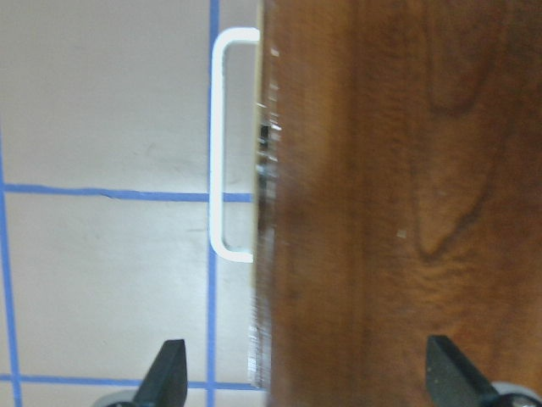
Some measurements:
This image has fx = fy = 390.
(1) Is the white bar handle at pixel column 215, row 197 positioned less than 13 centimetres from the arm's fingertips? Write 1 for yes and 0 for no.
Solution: 0
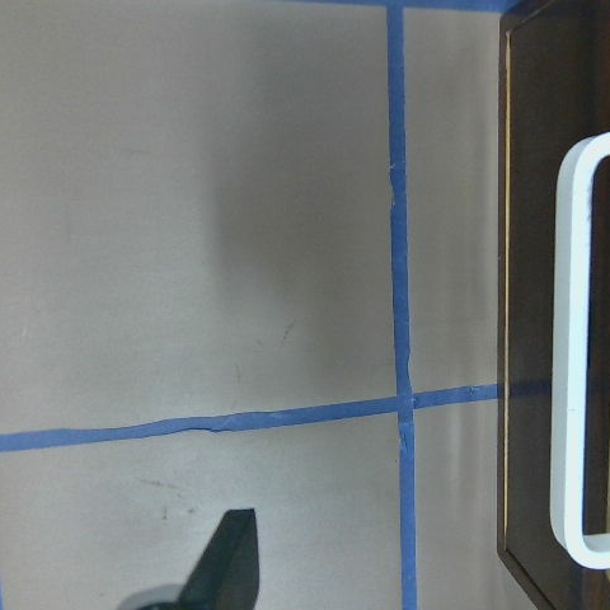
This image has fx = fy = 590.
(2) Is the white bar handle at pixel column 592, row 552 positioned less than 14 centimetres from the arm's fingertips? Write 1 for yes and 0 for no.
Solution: 1
